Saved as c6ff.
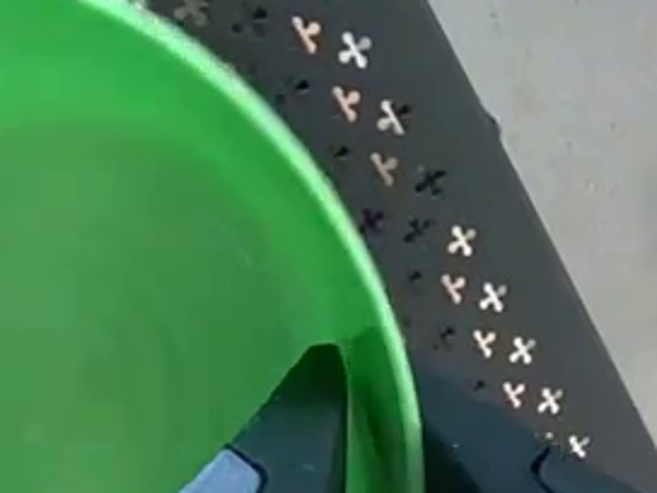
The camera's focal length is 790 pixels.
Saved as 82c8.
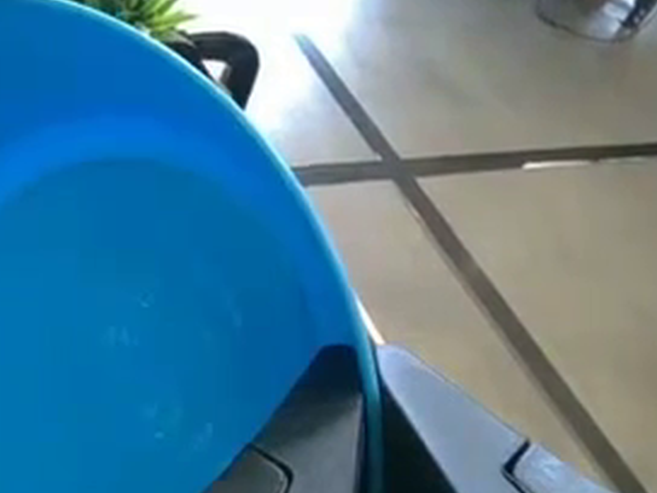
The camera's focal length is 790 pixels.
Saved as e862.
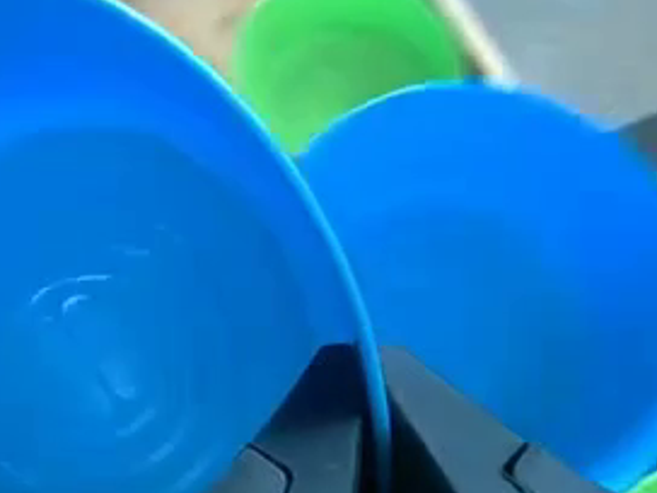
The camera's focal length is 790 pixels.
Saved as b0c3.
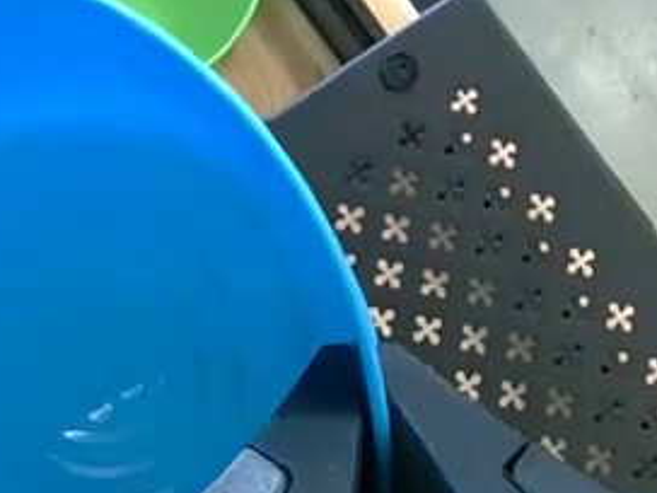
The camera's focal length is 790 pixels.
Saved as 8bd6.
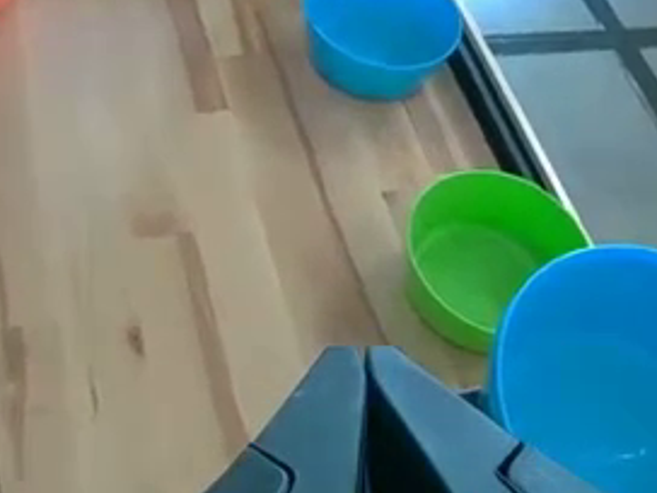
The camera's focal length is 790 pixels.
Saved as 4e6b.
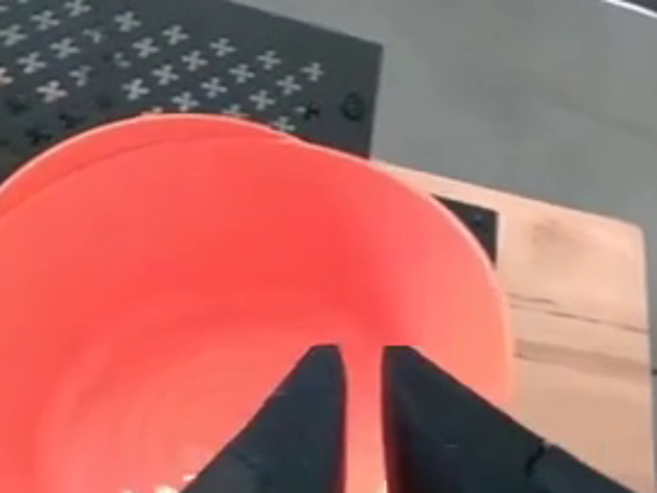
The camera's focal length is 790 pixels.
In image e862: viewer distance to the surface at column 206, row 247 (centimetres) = 13.9
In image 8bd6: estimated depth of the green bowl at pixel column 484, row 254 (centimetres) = 52.5
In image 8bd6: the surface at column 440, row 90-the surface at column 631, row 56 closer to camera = surface at column 440, row 90
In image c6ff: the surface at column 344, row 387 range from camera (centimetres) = 8.9
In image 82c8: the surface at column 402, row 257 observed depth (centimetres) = 193.5
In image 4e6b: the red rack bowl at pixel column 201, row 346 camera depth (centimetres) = 18.4
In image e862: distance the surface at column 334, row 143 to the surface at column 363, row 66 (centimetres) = 24.1
